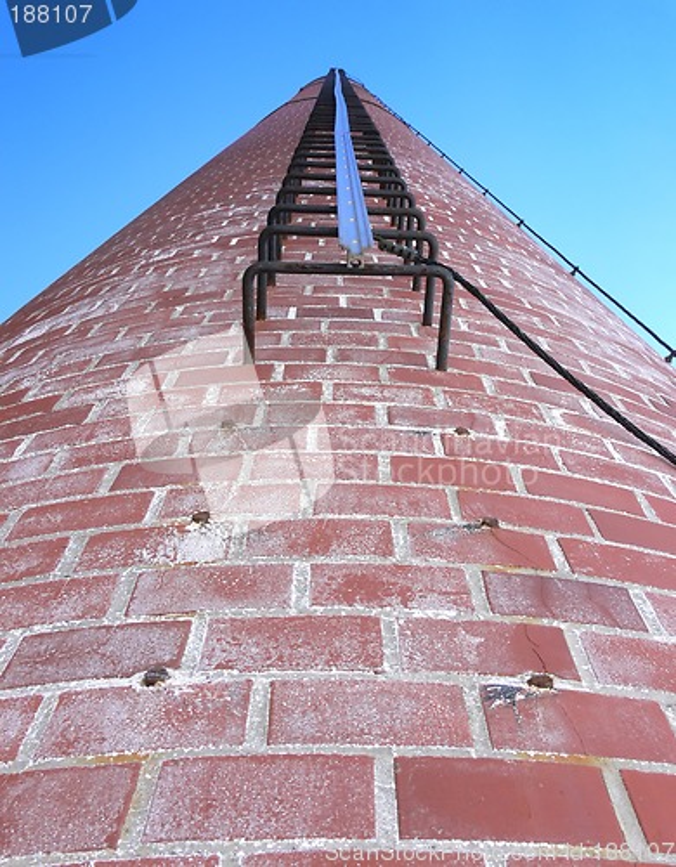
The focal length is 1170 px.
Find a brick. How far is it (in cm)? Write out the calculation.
Location: (262, 798)
Edge pixels: (151, 805), (371, 795)
Apparent size = sqrt((371 - 151)^2 + (805 - 795)^2) = 220 px
Actual size: about 20.5 cm
Depth = focal length * actual size / apparent size = 1170 * 20.5 / 220 = 109.0 cm
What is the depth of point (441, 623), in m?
1.23
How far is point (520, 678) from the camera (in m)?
1.18
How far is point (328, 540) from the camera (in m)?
1.31
